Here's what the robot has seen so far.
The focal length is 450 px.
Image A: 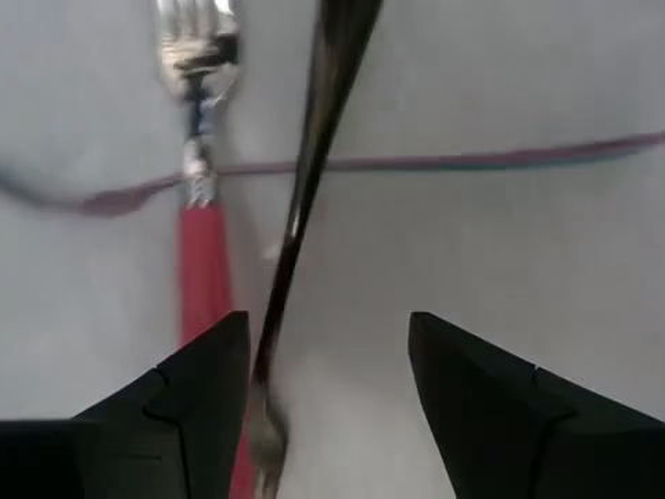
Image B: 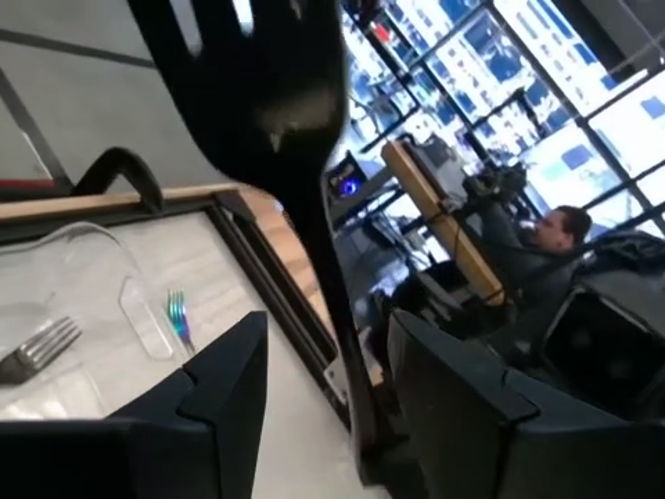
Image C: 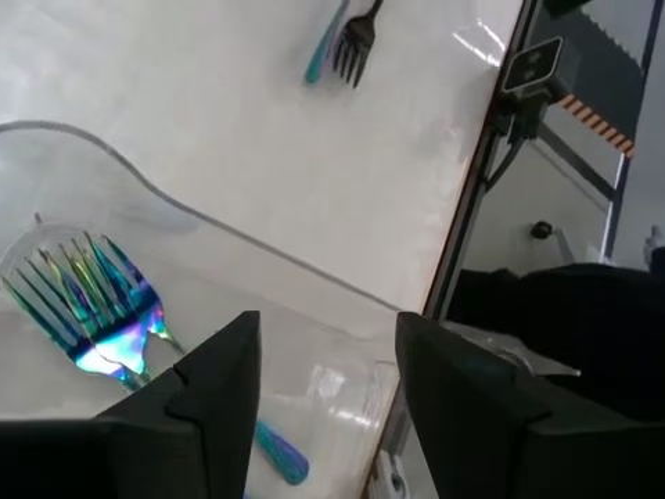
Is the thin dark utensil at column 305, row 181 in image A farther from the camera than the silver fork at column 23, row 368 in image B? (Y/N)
N.
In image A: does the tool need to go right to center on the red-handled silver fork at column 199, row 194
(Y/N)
N.
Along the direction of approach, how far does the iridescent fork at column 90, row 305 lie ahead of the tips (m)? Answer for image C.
0.129 meters.
